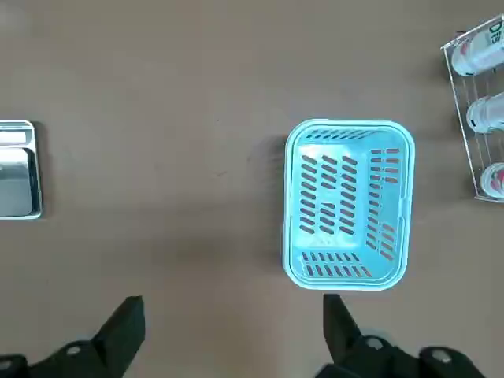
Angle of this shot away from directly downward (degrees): 6 degrees
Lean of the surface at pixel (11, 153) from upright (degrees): 88 degrees
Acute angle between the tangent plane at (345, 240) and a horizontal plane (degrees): 1 degree
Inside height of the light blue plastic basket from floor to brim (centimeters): 14.9 centimeters
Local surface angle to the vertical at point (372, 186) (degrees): 6 degrees
